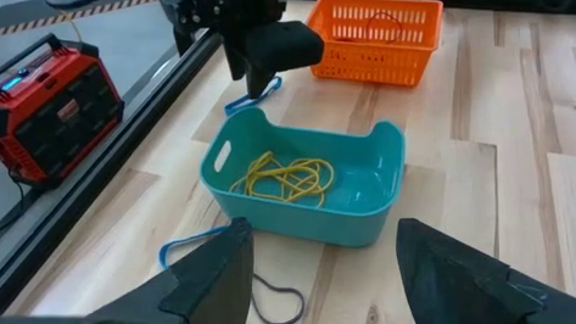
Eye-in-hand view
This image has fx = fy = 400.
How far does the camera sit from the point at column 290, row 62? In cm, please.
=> 33.1 cm.
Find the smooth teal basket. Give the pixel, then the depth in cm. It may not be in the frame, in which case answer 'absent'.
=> column 312, row 191, 35.3 cm
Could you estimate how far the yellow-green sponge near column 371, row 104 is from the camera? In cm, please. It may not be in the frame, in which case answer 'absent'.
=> absent
